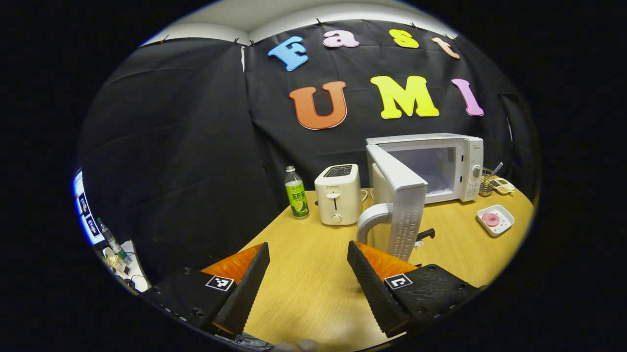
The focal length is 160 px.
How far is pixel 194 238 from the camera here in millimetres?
546

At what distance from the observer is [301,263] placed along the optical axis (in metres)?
0.31

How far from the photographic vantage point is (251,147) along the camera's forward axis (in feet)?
2.55

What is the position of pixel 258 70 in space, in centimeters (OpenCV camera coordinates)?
(-32.9, -74.4, 69.1)

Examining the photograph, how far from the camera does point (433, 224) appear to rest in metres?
0.32

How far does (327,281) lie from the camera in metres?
0.24

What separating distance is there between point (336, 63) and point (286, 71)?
0.29 metres

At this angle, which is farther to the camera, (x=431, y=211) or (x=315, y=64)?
(x=315, y=64)

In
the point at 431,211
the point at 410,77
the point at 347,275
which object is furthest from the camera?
the point at 410,77

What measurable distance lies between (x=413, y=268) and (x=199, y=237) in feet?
2.75

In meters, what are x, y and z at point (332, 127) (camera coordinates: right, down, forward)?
(0.099, -0.285, 0.736)

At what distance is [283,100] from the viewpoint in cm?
73.9

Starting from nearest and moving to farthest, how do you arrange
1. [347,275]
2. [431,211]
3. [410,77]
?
[347,275]
[431,211]
[410,77]

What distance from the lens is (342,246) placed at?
35.0 cm

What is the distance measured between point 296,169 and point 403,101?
716 mm

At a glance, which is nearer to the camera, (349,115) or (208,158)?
(208,158)

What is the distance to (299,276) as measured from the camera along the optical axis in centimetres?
26.8

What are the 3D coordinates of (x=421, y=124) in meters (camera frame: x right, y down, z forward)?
(0.557, -0.312, 0.618)

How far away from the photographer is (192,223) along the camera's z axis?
0.55 metres

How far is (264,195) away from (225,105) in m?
0.61

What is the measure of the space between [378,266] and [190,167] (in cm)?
77.4

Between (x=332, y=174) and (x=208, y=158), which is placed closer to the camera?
(x=332, y=174)

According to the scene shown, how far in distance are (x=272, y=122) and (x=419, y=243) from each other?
2.785 feet
